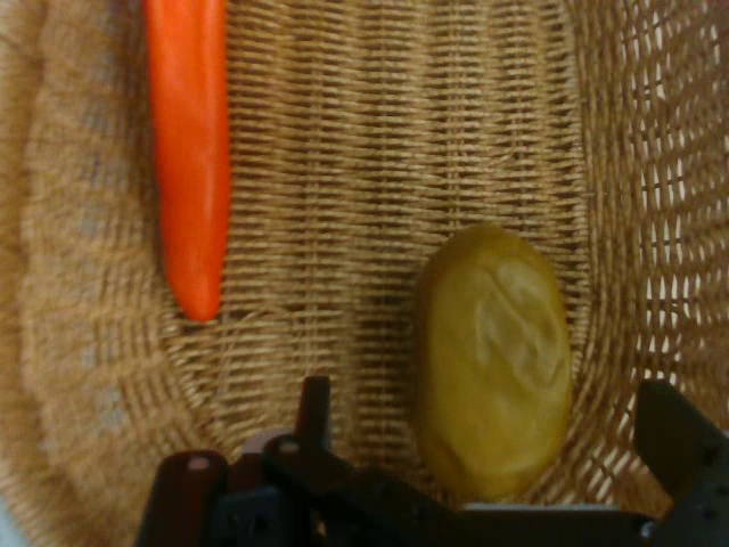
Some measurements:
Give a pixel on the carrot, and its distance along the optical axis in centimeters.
(x=193, y=147), 24.3 centimetres
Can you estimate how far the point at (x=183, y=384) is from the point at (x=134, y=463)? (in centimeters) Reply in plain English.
The direct distance between the point at (x=134, y=463) and the point at (x=183, y=384) works out to 3.3 centimetres.
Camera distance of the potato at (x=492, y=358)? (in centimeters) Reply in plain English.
The z-distance from the camera to the potato at (x=492, y=358) is 22.4 centimetres.
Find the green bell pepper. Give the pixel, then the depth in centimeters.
I can't find the green bell pepper in this picture.
